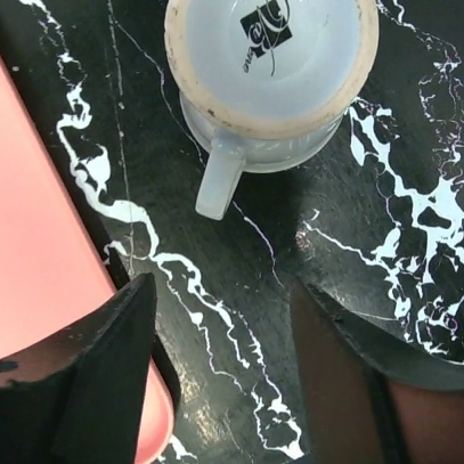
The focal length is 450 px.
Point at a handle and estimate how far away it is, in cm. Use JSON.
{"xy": [227, 159], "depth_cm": 17.7}
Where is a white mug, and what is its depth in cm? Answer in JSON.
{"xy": [273, 30], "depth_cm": 13.6}
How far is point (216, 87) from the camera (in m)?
0.139
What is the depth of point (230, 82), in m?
0.139
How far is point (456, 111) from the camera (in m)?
0.228
